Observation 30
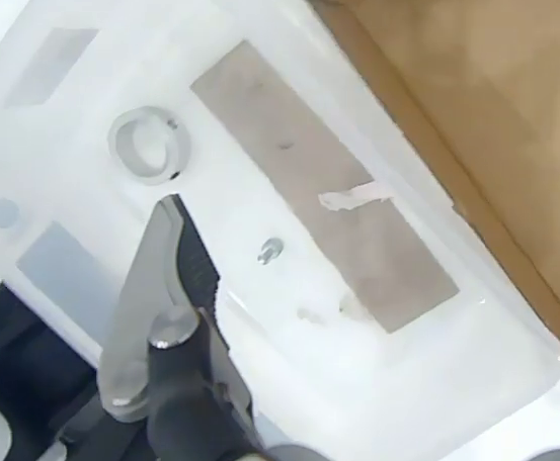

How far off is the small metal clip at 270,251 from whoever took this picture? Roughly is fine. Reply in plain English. I'd say 14 inches.
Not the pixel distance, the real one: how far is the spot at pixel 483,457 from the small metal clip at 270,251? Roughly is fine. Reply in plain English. Close to 9 inches.
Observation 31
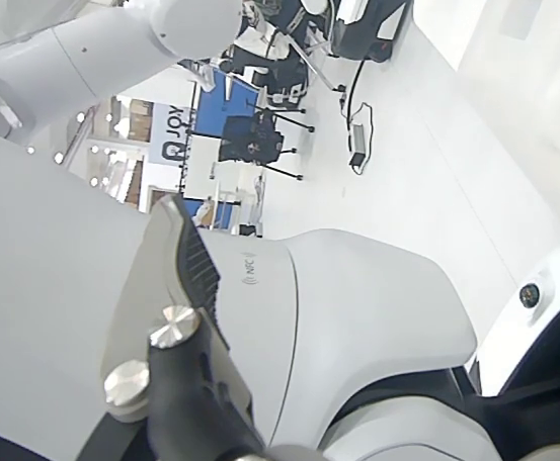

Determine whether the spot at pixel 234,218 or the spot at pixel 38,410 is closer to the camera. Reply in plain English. Looks like the spot at pixel 38,410.
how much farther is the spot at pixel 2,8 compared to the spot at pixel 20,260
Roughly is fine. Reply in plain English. It's 207 inches deeper.
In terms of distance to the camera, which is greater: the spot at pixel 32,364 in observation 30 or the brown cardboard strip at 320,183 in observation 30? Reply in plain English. The more distant is the spot at pixel 32,364 in observation 30.
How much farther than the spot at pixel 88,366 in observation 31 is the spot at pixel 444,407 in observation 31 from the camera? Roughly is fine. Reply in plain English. Depth difference is 3 inches.
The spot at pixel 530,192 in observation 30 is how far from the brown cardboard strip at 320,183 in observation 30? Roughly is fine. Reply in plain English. Somewhere around 5 inches.
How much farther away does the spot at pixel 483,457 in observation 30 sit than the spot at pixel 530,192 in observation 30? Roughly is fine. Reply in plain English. I'd say 4 inches.
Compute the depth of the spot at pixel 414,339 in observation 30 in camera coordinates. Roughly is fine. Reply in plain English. Estimated at 13 inches.
